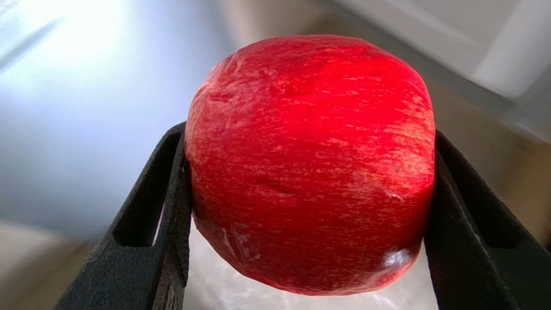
1. Depth to the surface at (397, 305), please. A rough figure will do. Tell me briefly.
Maybe 102 centimetres.
2. I'd like to know the distance between the surface at (397, 305) and the surface at (413, 277). A rough figure will do. Answer in a sentence.
It comes to 9 centimetres.
3. Is it the surface at (387, 305) or the surface at (163, 119) that's farther from the camera? Tell me briefly.
The surface at (387, 305).
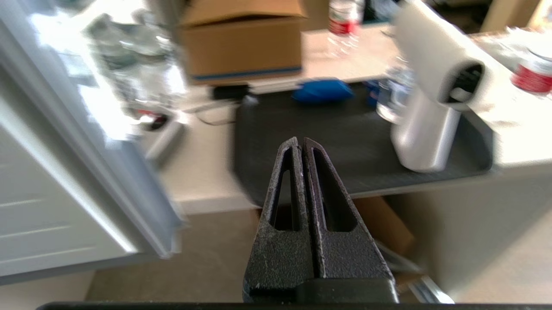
4. Depth to the surface at (464, 104), please. A rough figure will do. Tell me briefly.
Maybe 34 centimetres.
5. I'd like to know the distance between the surface at (431, 90) and the surface at (464, 104). A rough figure will do. Answer in a sentence.
It comes to 4 centimetres.
6. Is it the surface at (50, 132) or the surface at (158, 224) that's farther from the camera? Tell me briefly.
The surface at (158, 224).
